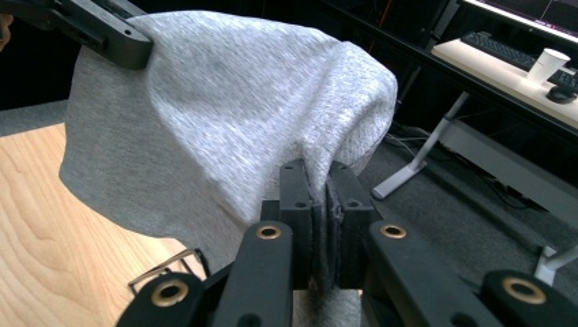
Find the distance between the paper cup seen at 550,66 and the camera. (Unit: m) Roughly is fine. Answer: The depth is 0.9 m.
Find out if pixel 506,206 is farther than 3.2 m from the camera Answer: no
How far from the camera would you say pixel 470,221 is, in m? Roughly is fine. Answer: It's 1.5 m away.
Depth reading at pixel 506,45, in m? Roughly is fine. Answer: It's about 1.2 m away.
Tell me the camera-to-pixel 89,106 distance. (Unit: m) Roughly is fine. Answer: I'd say 0.2 m.
